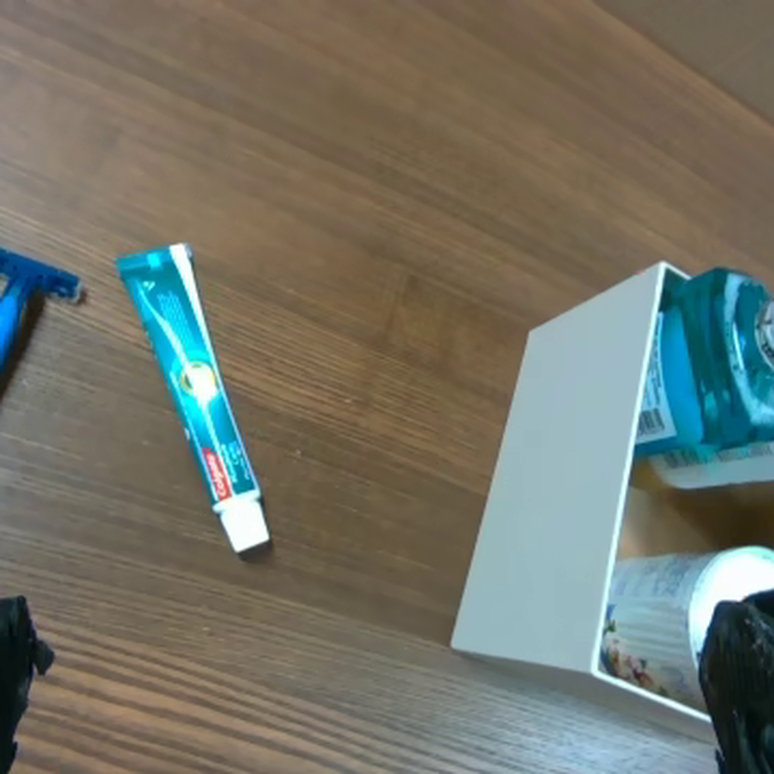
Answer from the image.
### How far must I push the gripper forward so the fingertips line up with the teal laminate toothpaste tube at (158, 271)?
~23.8 centimetres

### Tell me the sideways distance I'd have to cover to line up with the teal laminate toothpaste tube at (158, 271).
9.7 centimetres left

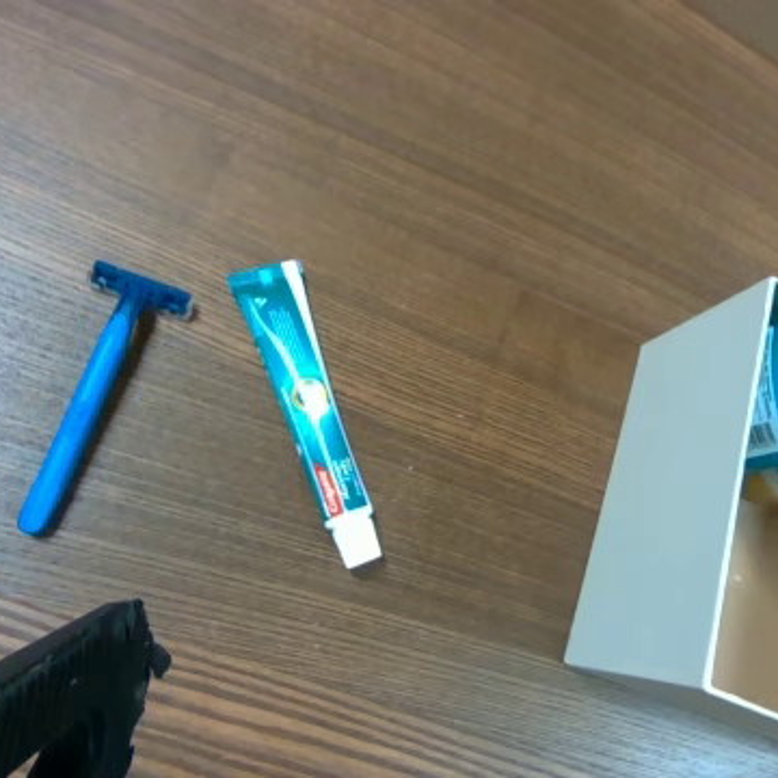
### How far must I push the gripper forward so the fingertips line up with the blue razor at (145, 294)?
~21.3 centimetres

### Tell me the sideways distance I'd have to cover to line up with the teal laminate toothpaste tube at (269, 288).
10.1 centimetres left

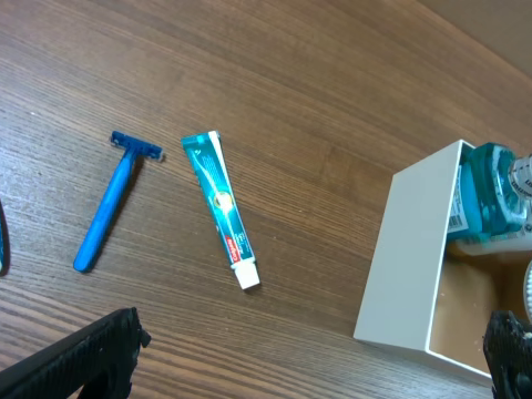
### How far must I push the gripper forward so the fingertips line up with the blue razor at (140, 149)?
~21.3 centimetres

### Tell me the sideways distance I'd have to cover to line up with the teal laminate toothpaste tube at (201, 144).
10.0 centimetres left

